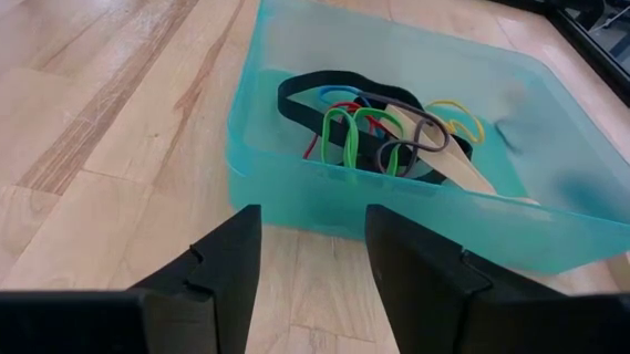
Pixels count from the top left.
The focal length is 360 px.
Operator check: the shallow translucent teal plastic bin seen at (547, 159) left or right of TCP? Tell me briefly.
The shallow translucent teal plastic bin seen at (547, 159)? right.
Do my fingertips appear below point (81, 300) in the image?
No.
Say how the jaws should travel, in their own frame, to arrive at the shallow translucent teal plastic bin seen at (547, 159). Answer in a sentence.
The fingertips will meet the shallow translucent teal plastic bin seen at (547, 159) after a gripper-frame move of 203mm right, 45mm down and 170mm forward.
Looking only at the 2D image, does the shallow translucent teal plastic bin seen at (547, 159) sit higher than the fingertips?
Yes.
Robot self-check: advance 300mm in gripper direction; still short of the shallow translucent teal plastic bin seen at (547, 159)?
No
